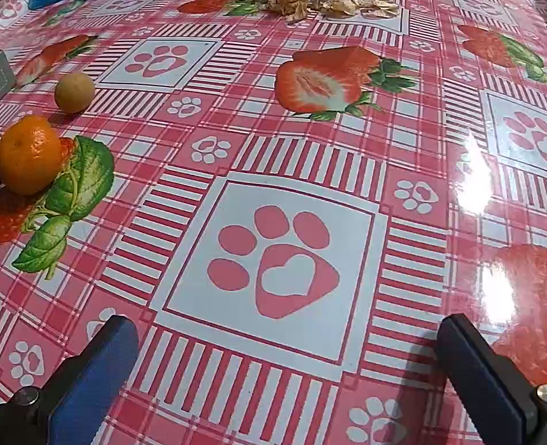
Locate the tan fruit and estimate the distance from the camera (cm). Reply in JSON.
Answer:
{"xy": [74, 92], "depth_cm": 18.0}

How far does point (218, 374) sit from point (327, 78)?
0.170m

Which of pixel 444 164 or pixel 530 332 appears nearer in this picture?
pixel 530 332

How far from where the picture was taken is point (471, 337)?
8.7 centimetres

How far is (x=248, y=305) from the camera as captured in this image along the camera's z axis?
0.120 m

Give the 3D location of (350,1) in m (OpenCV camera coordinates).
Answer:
(0.062, -0.184, 0.249)

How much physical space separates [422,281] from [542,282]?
0.193ft

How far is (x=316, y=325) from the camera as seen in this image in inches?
4.54

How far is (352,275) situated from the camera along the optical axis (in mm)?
125

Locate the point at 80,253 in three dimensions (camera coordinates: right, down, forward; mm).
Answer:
(-82, 13, 135)

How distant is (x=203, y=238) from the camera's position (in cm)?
13.7

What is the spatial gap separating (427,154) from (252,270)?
0.102m

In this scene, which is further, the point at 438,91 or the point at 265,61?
the point at 265,61

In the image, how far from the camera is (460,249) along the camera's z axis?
0.422 ft

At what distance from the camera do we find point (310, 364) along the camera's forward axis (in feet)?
0.353

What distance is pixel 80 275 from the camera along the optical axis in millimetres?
129

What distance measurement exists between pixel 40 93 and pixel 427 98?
0.273 metres
